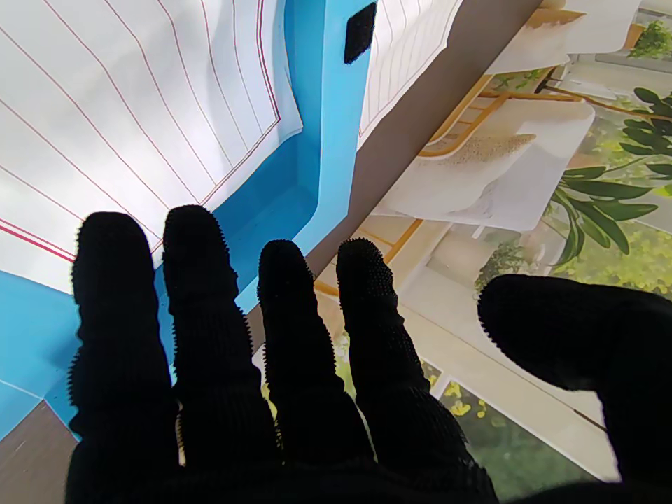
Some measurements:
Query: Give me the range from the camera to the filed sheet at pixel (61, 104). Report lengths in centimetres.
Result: 12.7 centimetres
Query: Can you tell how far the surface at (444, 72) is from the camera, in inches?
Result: 21.9 inches
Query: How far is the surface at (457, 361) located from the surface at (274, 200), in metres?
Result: 0.310 metres
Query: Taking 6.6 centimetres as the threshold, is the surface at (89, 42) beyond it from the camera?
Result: yes
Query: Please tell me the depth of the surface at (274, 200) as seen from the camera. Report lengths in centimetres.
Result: 32.1 centimetres
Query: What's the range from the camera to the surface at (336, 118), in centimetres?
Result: 21.9 centimetres
